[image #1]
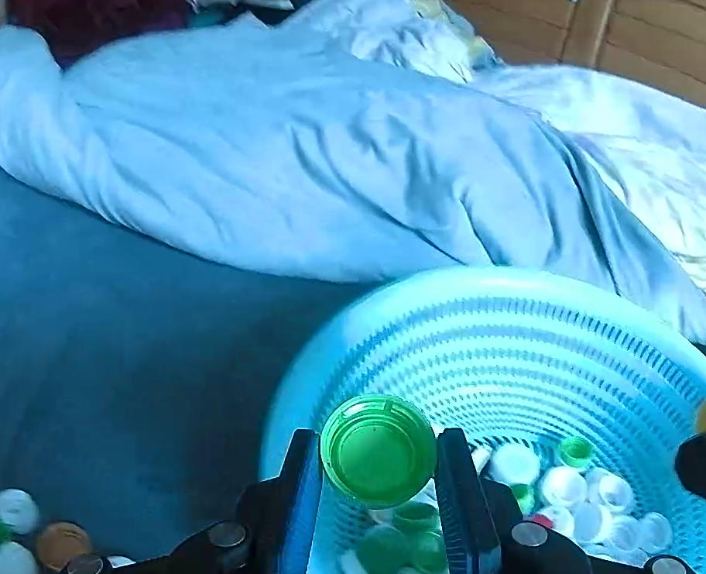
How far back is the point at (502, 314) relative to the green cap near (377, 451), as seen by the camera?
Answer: 274mm
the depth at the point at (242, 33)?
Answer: 1126mm
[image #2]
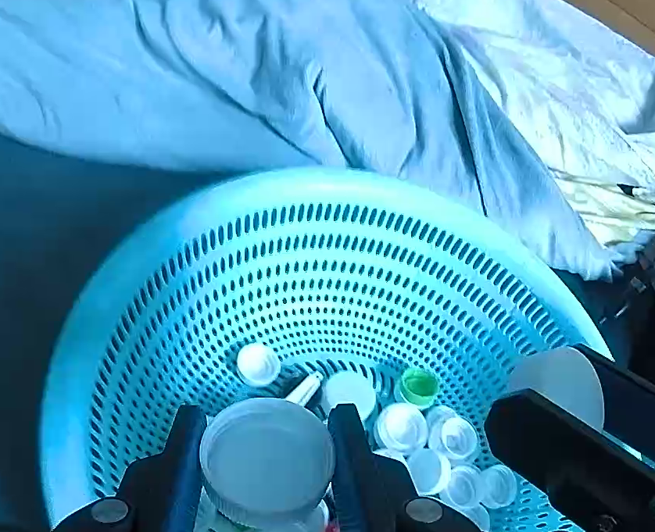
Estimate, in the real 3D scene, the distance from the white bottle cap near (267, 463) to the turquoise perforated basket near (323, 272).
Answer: 273mm
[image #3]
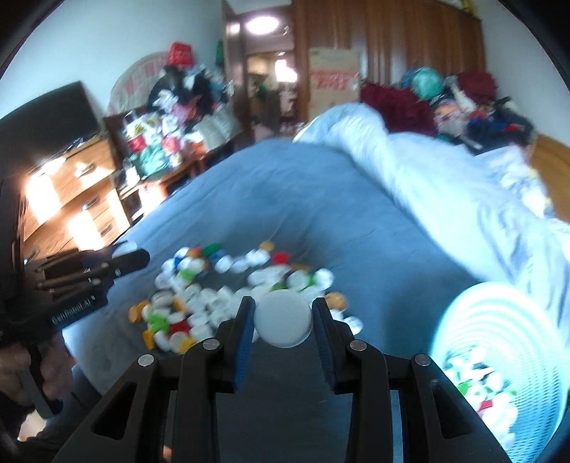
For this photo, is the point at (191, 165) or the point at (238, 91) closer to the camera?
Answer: the point at (191, 165)
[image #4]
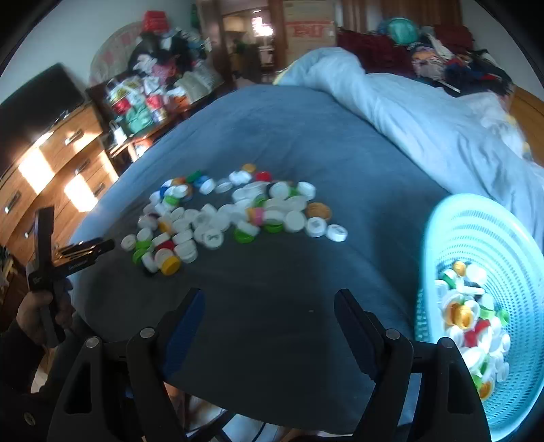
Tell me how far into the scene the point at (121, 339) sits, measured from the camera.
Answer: 221mm
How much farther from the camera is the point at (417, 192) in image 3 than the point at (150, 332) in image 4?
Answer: 513mm
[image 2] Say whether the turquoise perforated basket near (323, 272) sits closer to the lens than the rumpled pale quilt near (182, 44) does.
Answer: yep
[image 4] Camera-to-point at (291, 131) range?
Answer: 575mm
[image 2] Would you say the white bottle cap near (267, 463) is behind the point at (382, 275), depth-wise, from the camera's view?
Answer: nope
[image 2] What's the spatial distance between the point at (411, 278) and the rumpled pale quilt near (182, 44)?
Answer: 359mm
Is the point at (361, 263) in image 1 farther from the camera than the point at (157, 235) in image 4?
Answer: yep
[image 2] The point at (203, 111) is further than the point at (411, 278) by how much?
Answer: 100mm
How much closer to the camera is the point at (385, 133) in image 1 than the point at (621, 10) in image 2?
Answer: 206mm
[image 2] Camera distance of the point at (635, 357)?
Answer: 495mm
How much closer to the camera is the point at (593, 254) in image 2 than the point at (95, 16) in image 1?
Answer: 673mm
